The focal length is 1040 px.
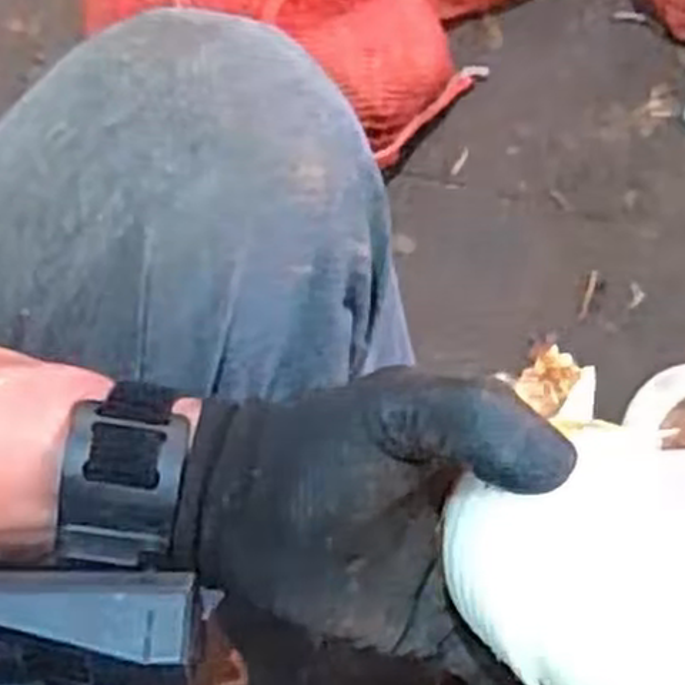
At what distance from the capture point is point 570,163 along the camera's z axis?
0.928 metres

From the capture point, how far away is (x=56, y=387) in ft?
1.094

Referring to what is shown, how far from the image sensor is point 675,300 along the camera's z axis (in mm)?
866

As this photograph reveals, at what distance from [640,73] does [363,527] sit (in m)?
0.742

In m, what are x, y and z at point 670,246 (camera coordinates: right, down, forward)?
(0.282, -0.081, 0.894)

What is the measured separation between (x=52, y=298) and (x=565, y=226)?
62.2cm

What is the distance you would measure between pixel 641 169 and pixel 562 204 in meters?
0.081

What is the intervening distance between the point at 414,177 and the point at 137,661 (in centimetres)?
67.8

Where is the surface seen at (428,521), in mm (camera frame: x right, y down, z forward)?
(30, 61, 348)

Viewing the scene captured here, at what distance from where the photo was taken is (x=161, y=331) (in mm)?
364

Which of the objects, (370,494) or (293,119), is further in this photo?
(293,119)

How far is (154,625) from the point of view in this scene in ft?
0.992

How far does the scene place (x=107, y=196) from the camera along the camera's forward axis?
0.356m

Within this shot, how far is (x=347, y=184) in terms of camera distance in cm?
39.0

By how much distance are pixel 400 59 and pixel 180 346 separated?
23.01 inches

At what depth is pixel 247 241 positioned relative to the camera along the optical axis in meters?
0.362

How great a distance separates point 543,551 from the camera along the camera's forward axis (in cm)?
30.5

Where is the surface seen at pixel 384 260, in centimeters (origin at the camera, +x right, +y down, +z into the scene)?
(1.8, -3.3, 43.6)

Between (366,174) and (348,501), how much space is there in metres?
0.146

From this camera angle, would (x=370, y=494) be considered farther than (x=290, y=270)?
No
